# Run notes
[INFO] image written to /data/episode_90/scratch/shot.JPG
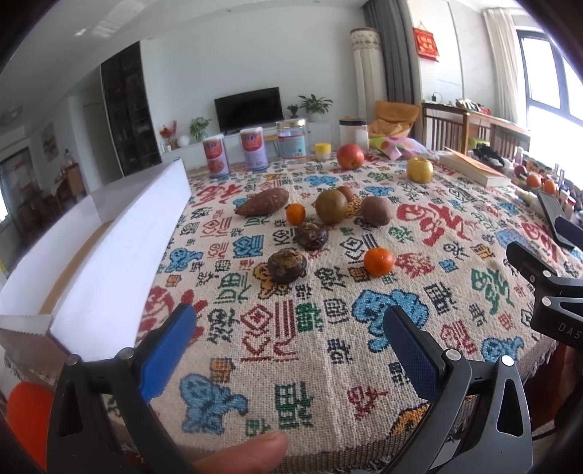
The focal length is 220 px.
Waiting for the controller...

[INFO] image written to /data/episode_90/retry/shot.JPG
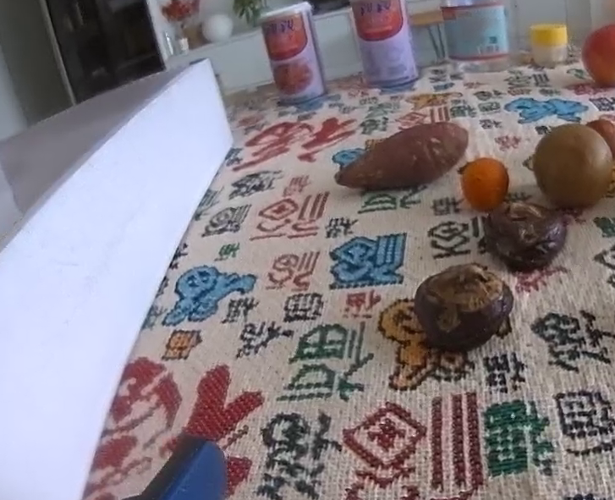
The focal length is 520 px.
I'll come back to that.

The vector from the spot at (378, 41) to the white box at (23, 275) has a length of 47.9 cm.
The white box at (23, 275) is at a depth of 20.6 cm.
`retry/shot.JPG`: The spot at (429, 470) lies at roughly 16.7 cm from the camera.
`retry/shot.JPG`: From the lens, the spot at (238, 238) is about 36.3 cm away.
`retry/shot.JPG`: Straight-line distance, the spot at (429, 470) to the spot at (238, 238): 23.2 cm.
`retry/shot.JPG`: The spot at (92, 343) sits 24.9 cm from the camera.
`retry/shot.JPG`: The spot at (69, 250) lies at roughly 24.5 cm from the camera.
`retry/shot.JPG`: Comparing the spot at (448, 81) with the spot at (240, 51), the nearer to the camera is the spot at (448, 81).
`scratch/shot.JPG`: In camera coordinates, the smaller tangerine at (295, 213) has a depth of 32.1 cm.
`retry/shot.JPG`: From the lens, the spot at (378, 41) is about 56.4 cm away.
